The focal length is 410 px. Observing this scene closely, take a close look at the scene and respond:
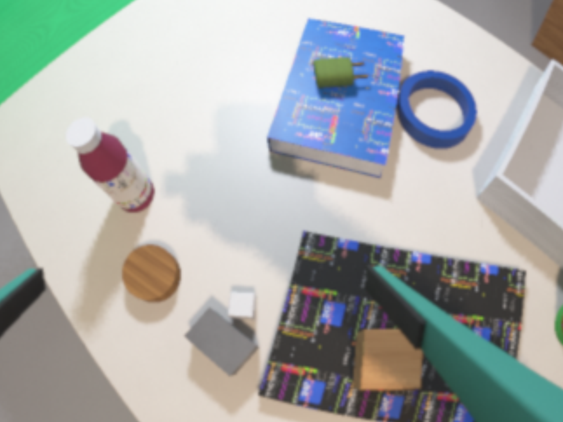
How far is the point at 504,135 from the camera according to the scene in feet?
1.509

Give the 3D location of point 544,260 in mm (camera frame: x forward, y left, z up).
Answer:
(403, -300, -65)

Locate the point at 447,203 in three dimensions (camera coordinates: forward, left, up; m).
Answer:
(0.435, -0.185, 0.005)

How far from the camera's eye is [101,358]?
0.392m

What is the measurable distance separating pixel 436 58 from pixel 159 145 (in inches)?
15.13

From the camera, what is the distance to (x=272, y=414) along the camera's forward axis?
1.211 ft

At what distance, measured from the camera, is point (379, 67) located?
46.5 centimetres

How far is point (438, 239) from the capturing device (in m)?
0.422

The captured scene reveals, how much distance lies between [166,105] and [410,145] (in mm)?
308

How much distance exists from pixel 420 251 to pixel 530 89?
0.946 feet

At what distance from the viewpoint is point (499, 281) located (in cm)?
38.5

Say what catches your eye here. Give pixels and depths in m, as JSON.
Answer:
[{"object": "cylinder", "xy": [150, 274], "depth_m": 0.402}, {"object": "book", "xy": [344, 309], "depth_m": 0.387}, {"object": "block", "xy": [222, 342], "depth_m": 0.362}, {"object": "plug", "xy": [335, 72], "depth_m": 0.436}, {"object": "bottle", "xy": [110, 166], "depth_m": 0.357}, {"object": "cube", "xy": [386, 361], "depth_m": 0.320}]

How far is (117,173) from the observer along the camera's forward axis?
1.212 ft

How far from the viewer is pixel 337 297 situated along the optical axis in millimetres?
391
